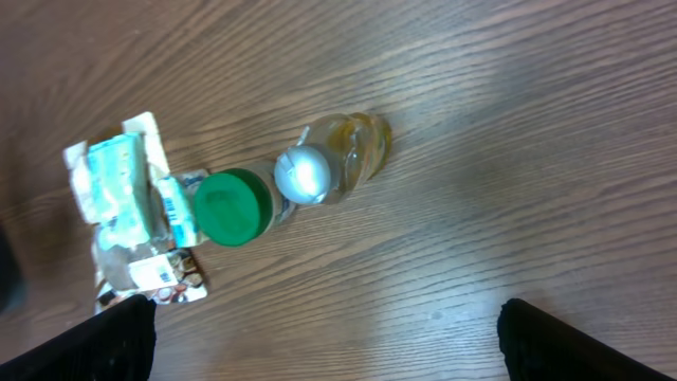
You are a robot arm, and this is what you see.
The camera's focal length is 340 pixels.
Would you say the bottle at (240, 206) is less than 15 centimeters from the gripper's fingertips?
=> no
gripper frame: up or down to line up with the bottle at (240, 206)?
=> down
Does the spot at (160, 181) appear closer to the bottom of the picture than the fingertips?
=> no
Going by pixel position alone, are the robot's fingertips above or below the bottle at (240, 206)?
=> below
